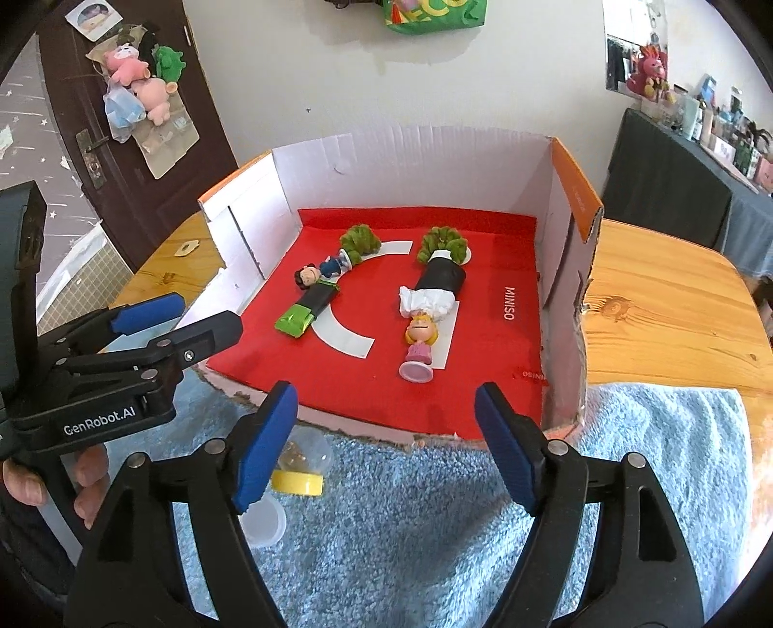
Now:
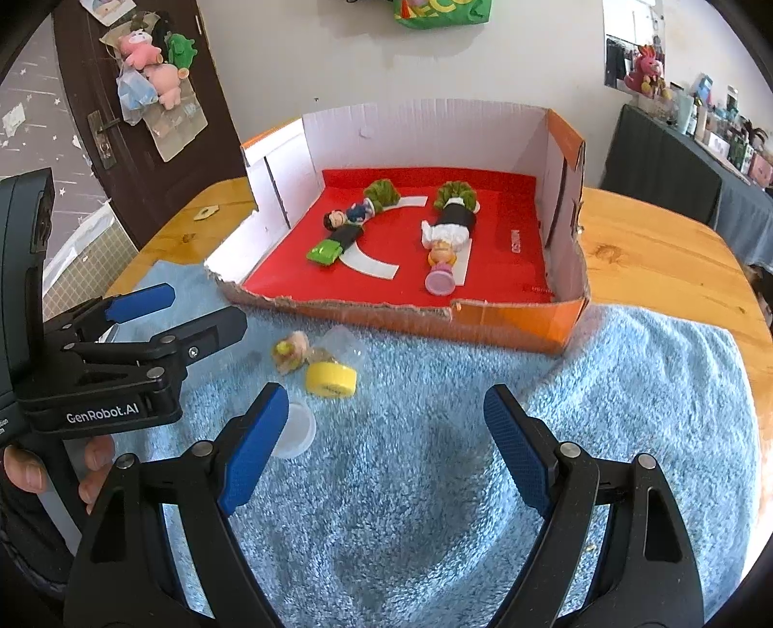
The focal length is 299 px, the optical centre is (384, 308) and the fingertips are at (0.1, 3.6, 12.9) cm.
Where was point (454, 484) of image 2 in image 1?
[418, 586]
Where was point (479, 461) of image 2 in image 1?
[443, 571]
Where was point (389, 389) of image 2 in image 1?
[357, 489]
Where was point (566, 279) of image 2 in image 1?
[563, 373]
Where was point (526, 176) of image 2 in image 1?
[525, 216]
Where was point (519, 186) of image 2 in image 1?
[517, 229]
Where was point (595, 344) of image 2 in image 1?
[587, 445]
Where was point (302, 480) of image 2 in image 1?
[276, 567]
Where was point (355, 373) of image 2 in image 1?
[321, 477]
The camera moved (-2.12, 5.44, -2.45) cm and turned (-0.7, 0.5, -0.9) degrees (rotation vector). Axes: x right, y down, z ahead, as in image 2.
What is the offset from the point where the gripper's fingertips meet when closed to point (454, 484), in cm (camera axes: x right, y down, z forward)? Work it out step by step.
In image 1: (418, 586)
Lens distortion: too large to triangulate
Depth by eye: about 13.0 cm
Right of the camera: about 3.6 cm
Down from the camera: about 9.0 cm
From the fingertips = (right, down, depth) - fingertips = (3.6, 9.0, 13.0) - (0.1, 3.6, 12.9) = (3.5, 5.4, 0.1) cm
Between the fingers? no
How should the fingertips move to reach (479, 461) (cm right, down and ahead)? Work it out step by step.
In image 1: (443, 571)
Lens distortion: too large to triangulate
Depth by eye: about 13.1 cm
Right of the camera: about 4.8 cm
Down from the camera: about 7.7 cm
From the fingertips = (right, down, depth) - fingertips = (4.8, 7.7, 13.1) - (0.1, 3.6, 12.9) = (4.7, 4.1, 0.2) cm
Between the fingers? no
